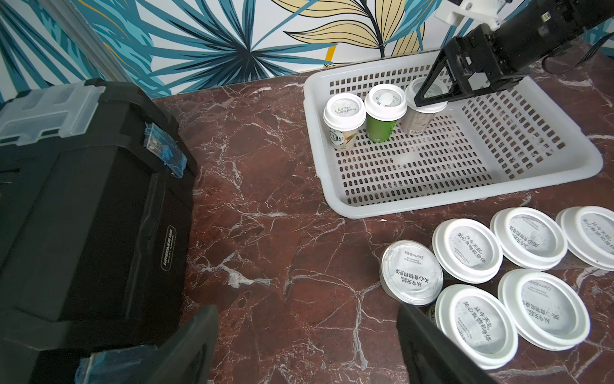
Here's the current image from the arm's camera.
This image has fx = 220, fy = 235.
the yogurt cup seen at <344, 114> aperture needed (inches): 2.5
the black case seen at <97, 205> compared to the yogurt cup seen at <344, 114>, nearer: black case
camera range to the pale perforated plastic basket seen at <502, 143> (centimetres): 36.8
